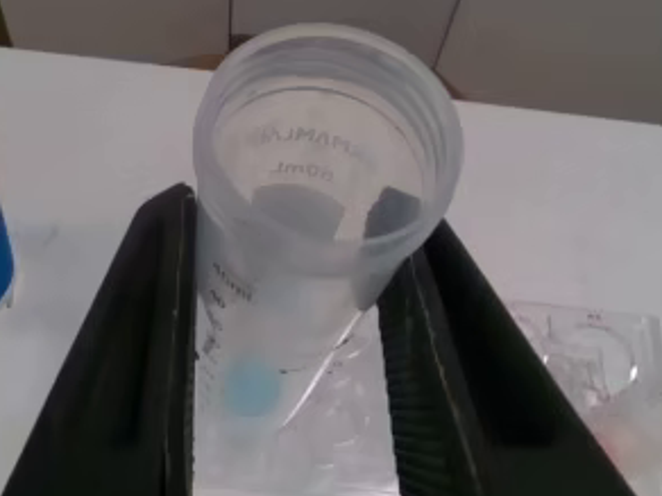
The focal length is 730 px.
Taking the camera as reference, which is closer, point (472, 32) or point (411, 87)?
point (411, 87)

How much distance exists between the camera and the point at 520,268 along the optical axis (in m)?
0.43

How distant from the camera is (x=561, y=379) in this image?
32.9 centimetres

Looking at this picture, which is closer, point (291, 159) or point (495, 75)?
point (291, 159)

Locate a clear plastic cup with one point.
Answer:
(298,177)

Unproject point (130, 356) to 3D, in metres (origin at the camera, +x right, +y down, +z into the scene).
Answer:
(-0.024, 0.013, 0.086)

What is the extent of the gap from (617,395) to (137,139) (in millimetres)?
287

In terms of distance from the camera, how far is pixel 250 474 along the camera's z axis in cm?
34.5

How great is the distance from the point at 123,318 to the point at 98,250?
1.042 ft

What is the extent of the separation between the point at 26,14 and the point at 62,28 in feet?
0.23

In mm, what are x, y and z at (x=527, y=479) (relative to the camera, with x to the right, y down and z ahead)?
(19, 23, 78)

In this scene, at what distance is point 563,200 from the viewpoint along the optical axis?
452 millimetres

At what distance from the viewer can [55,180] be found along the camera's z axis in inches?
16.16

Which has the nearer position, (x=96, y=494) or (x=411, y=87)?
(x=96, y=494)

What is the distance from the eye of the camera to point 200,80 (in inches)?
18.30

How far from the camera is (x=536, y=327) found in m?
0.34

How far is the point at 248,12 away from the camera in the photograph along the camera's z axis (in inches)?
51.72

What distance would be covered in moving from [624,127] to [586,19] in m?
0.72
